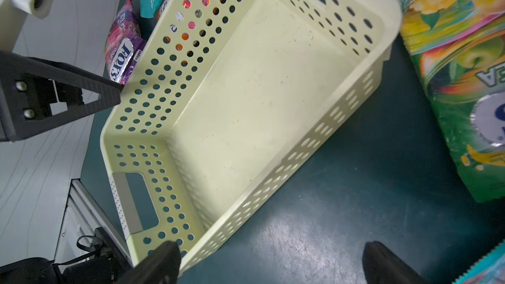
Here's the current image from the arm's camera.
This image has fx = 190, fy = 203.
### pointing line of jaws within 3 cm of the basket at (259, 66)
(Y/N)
N

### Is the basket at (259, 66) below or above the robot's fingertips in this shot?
above

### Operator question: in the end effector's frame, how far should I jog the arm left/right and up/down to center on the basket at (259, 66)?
1.4 cm left, 6.2 cm up

